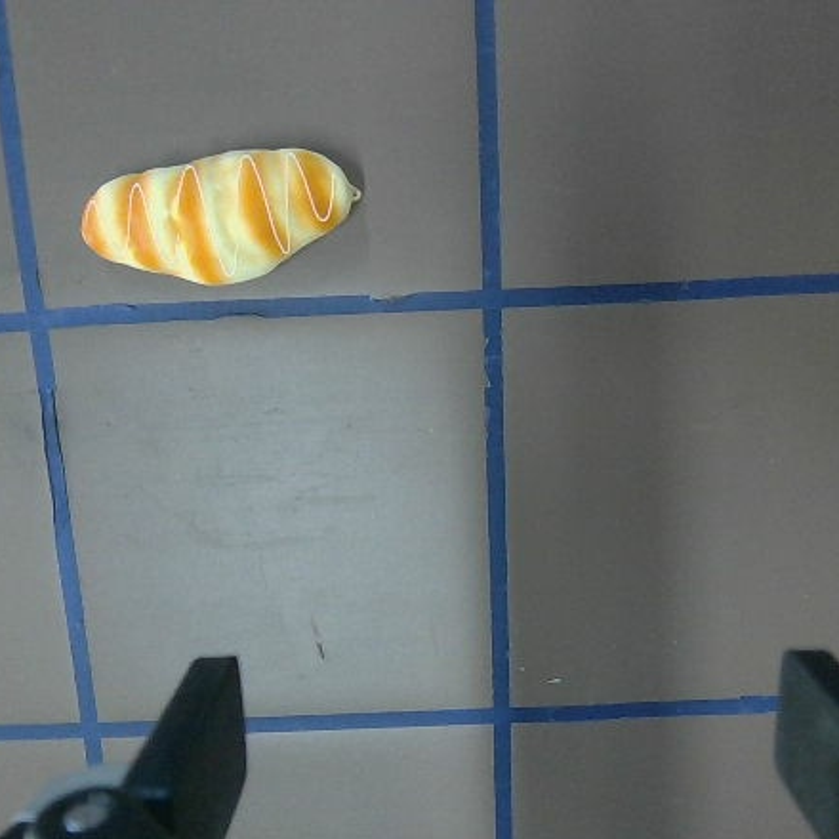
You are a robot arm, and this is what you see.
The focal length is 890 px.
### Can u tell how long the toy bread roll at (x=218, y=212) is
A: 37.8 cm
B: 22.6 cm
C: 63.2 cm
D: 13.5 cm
D

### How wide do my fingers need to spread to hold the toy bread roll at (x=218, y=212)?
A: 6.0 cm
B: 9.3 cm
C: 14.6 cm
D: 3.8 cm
A

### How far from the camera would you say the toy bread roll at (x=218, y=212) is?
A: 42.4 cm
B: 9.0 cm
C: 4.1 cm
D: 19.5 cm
A

